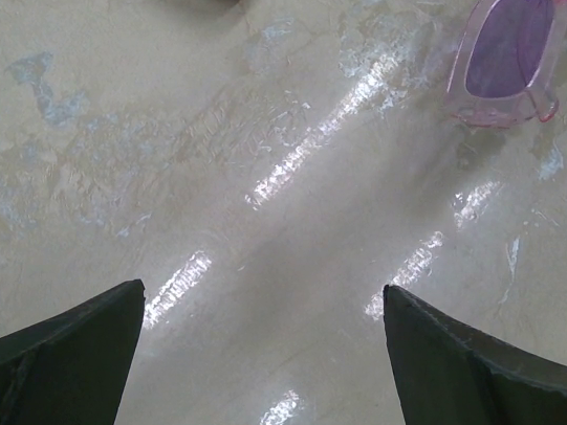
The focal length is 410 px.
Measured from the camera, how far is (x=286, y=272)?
0.903ft

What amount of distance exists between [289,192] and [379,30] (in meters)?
0.130

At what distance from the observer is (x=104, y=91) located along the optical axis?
0.286 m

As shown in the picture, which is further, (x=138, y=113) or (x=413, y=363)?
(x=138, y=113)

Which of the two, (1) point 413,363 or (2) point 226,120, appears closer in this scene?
(1) point 413,363

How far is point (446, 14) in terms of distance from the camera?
0.952ft

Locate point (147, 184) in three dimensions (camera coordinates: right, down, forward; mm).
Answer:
(-93, -19, 280)

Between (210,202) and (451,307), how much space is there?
178 millimetres

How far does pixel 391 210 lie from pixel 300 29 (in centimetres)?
14.2

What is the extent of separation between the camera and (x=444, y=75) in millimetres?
286

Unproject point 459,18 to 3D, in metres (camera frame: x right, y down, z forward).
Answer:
(0.124, -0.137, 0.290)

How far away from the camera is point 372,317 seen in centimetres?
27.2

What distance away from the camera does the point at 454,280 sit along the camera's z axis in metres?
0.275

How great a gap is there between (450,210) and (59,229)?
26.8 centimetres

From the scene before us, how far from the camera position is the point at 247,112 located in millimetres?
284

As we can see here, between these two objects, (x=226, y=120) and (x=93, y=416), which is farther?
(x=226, y=120)

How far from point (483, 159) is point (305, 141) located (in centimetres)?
12.4

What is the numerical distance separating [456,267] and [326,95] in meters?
0.148

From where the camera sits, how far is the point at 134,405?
26.8 centimetres

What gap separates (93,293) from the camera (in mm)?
274

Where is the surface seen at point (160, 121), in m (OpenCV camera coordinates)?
(-0.085, -0.062, 0.284)
